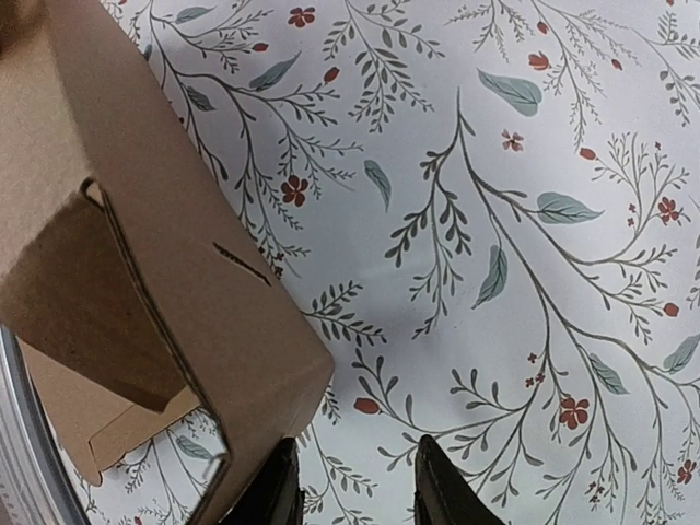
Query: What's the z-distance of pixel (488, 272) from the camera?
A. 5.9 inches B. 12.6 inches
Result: A
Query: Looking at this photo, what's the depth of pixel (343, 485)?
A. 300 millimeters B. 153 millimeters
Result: B
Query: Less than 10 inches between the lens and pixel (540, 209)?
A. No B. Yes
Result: B
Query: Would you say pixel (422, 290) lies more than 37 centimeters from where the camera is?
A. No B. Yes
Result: A
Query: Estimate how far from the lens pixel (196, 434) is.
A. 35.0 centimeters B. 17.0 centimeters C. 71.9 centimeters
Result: B
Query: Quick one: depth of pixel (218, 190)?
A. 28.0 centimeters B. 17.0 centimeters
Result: B
